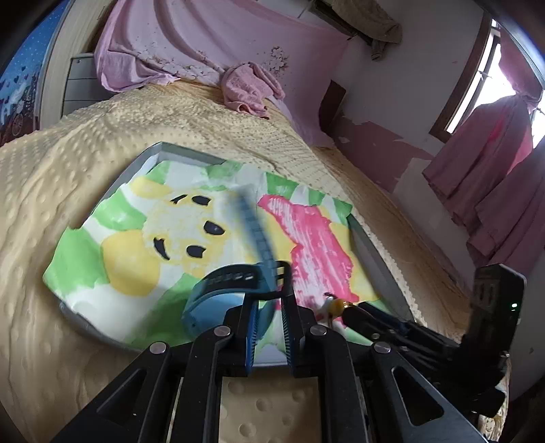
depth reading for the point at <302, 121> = 131.5 centimeters
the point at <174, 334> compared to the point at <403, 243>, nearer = the point at <174, 334>
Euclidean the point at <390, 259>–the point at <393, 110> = 124.8 centimeters
